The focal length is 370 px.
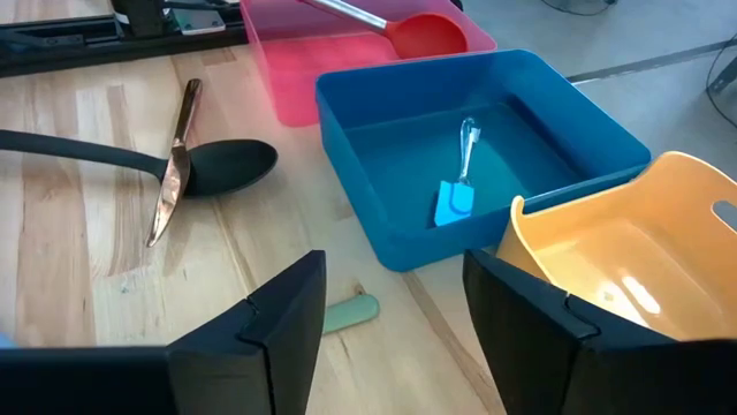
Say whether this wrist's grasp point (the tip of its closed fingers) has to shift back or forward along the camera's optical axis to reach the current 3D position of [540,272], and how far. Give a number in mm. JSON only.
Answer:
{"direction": "forward", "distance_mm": 109}

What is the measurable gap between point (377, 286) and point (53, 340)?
213 millimetres

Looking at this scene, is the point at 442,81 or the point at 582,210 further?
the point at 442,81

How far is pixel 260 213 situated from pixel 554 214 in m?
0.235

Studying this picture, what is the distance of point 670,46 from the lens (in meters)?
2.535

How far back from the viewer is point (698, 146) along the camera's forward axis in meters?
1.856

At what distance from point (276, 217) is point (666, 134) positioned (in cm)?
227.7

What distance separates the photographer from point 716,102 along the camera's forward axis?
2.140m

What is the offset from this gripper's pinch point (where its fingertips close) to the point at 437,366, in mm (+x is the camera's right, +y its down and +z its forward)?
(37, 91, 144)

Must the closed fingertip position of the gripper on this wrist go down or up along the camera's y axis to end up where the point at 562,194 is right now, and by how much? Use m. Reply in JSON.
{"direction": "up", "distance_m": 0.026}

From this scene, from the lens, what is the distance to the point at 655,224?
335 millimetres

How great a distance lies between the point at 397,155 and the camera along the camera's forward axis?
1.240 ft

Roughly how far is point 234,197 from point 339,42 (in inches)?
11.33

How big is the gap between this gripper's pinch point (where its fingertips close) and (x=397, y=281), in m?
0.186

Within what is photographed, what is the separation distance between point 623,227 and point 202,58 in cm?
48.8

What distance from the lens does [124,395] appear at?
3.6cm

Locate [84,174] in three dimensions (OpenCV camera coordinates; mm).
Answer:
(-242, -25, 320)

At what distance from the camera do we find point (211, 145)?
1.080ft

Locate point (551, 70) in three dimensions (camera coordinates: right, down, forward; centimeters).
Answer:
(19.3, -13.9, 38.9)

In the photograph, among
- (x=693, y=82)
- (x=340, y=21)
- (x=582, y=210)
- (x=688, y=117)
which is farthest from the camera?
(x=693, y=82)

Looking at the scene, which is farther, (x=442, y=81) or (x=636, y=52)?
(x=636, y=52)

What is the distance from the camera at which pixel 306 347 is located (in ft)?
0.277

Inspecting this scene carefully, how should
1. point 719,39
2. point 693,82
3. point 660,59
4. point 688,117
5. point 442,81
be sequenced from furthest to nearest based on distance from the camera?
1. point 719,39
2. point 660,59
3. point 693,82
4. point 688,117
5. point 442,81

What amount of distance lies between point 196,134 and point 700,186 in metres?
0.445

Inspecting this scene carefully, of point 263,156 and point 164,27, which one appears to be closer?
point 263,156

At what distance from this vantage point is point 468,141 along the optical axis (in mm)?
400

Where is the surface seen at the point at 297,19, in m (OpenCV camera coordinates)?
(-0.089, -0.241, 0.486)
